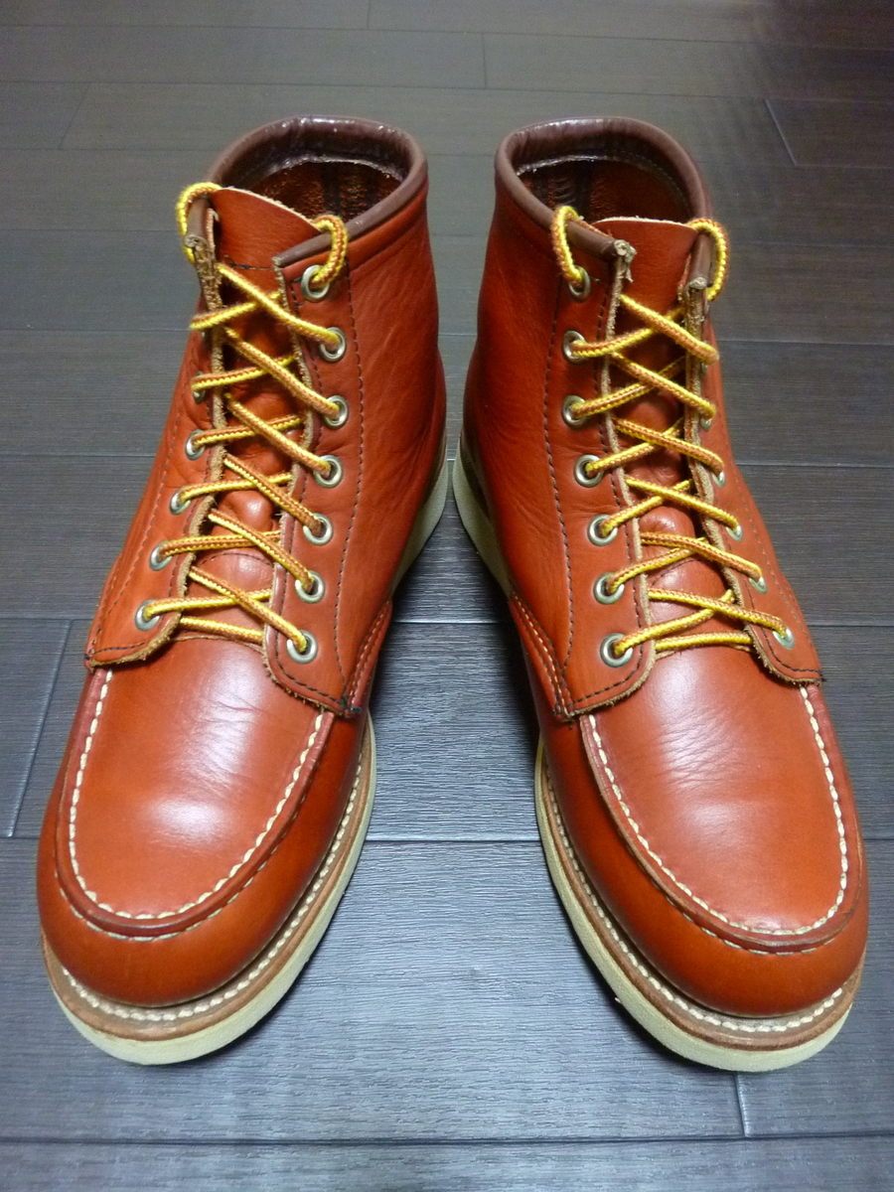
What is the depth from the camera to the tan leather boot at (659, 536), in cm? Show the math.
Edges: (539, 122), (755, 1068)
Physical span across the line of sight ≈ 34.2 cm
Apparent span = √((755 - 539)² + (1068 - 122)²) = 970 px
Focal length ≈ 860 px
Distance from the camera = focal length · physical span / apparent span = 860 · 34.2 / 970 = 30.3 cm
